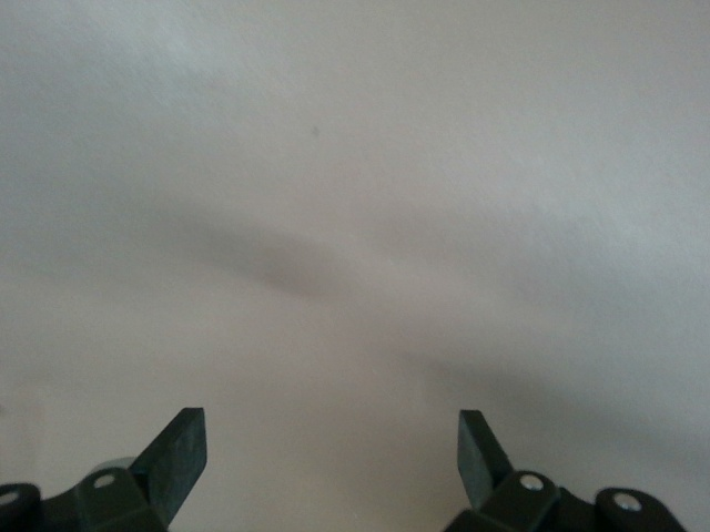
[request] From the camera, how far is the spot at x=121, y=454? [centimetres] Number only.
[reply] 32.1
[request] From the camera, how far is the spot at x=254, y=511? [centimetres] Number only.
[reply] 33.4
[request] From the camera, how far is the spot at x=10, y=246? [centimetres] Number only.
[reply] 27.8
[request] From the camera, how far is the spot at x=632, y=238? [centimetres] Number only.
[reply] 27.0
